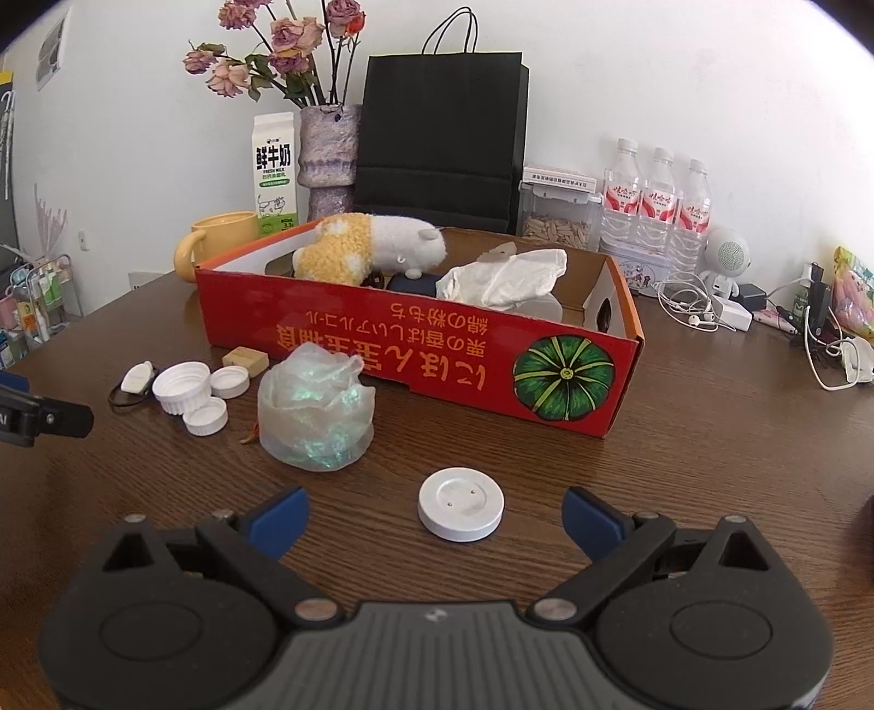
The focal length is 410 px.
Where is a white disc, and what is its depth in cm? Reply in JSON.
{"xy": [460, 504], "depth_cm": 18.3}
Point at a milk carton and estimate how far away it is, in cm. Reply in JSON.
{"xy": [275, 170], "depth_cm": 55.7}
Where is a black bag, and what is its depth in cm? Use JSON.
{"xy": [442, 136], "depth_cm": 51.0}
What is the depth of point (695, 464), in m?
0.23
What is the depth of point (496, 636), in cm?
5.0
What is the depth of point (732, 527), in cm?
7.2
